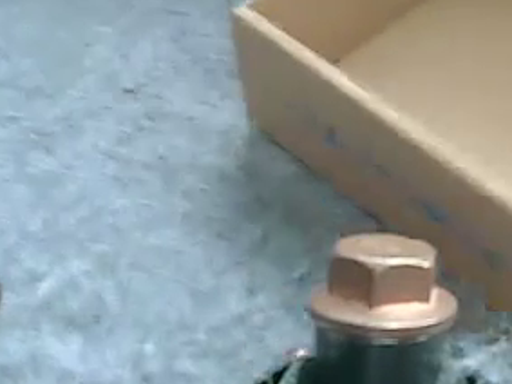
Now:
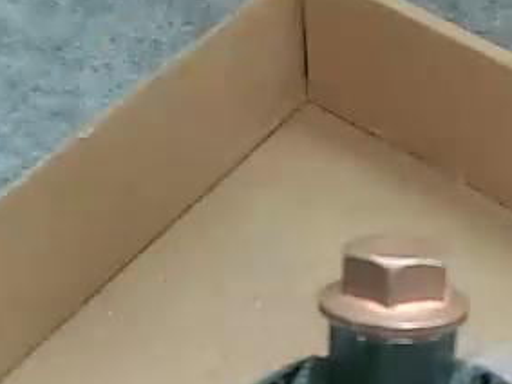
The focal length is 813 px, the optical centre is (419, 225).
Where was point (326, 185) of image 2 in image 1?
[504, 0]
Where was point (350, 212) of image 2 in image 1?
out of view
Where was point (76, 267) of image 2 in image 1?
[355, 19]
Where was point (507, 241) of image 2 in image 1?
out of view
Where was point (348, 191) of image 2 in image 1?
out of view
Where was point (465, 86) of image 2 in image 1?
out of view
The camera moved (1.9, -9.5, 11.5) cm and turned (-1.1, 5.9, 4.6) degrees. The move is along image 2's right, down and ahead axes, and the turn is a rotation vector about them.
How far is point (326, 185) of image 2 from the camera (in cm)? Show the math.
In image 1: (504, 0)
Lens distortion: small
With the camera's turn undone = (504, 0) rotated by (1.1, -5.9, -4.6) degrees = (401, -19)
Parallax in y = -19 - 185 = -204 px
Pixels from centre = -19 - 225 = -244 px
Depth = (focal length * move down - pixels from centre * move ahead) / parallax = (813 * (-9.5) - (-244) * 11.5) / (-204) = (-7723.5 - (-2806)) / (-204) = -4917.5 / (-204) = 24.1 cm
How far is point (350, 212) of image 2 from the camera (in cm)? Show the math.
In image 1: out of view, so can't triangulate
Depth ~ 23.8 cm
